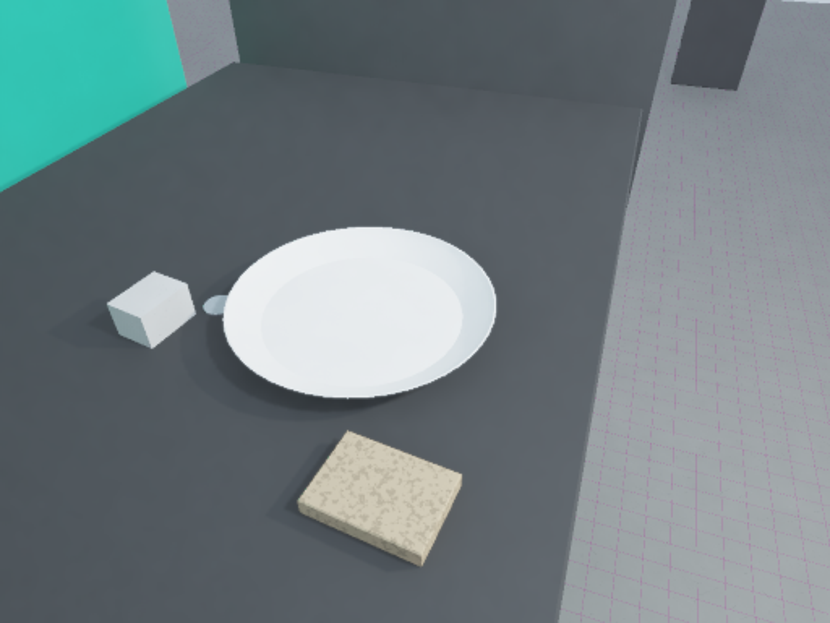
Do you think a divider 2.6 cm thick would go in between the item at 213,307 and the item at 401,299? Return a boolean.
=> False
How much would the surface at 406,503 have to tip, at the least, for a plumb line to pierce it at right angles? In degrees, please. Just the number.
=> 0
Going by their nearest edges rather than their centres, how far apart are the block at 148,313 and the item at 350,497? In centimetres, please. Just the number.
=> 16.3
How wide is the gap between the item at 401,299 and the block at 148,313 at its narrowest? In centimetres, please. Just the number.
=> 2.9
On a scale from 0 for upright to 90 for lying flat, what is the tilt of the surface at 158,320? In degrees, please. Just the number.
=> 0
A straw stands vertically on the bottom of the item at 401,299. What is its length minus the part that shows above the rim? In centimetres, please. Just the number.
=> 1.5
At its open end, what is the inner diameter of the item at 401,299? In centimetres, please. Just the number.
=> 18.6
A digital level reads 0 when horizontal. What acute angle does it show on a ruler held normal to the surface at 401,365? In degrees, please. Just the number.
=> 90
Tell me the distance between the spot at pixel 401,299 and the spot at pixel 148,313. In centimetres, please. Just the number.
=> 17.3
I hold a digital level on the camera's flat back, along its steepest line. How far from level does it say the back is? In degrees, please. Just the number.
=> 51
